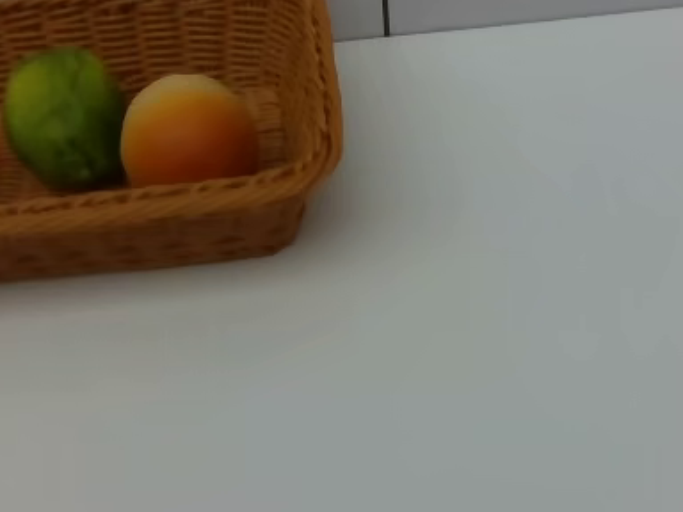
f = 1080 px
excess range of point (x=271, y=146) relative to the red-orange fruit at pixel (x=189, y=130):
89 mm
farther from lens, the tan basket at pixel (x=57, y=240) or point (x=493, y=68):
point (x=493, y=68)
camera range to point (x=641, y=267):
530 mm
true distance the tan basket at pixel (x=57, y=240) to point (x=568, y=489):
262 mm
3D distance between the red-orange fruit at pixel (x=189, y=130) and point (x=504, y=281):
170 mm
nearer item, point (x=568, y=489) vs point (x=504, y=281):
point (x=568, y=489)
